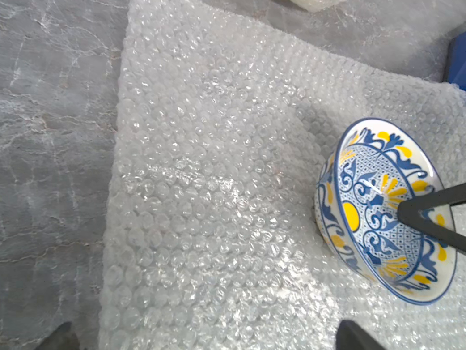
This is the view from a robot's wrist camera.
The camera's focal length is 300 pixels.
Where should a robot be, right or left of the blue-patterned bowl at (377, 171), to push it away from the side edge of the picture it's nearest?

Right.

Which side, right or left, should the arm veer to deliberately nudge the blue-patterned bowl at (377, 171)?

Right.

